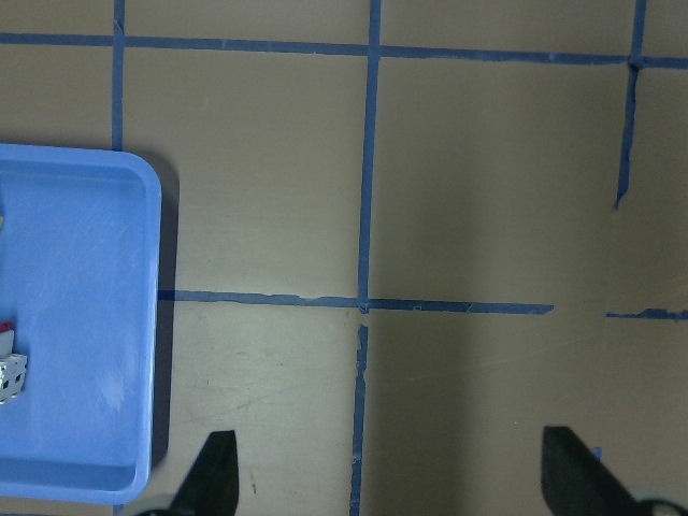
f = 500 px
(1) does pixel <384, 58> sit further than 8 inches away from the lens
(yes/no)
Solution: yes
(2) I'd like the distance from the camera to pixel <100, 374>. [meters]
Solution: 0.494 meters, roughly.
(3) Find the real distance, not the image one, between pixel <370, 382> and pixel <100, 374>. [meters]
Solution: They're about 0.267 meters apart.
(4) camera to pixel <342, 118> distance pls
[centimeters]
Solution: It's roughly 47.3 centimeters from the lens.
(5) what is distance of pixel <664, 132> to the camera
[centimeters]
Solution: It's roughly 47.3 centimeters from the lens.
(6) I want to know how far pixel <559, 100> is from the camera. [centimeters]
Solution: I'd estimate 47.0 centimeters.
